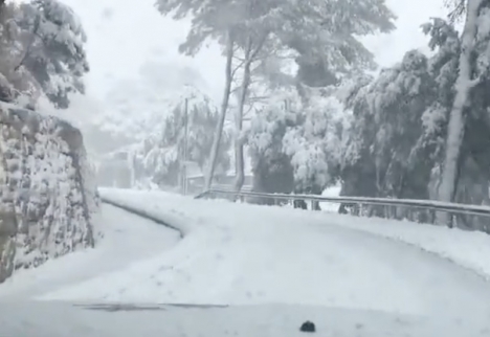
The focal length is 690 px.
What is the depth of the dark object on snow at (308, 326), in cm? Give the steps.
Edges: (299, 328), (315, 328)
Actual size ≈ 17.0 cm
Size in the image = 315 - 299 = 16 px
Depth = focal length · actual size / size in the image = 690 · 17.0 / 16 = 733.1 cm
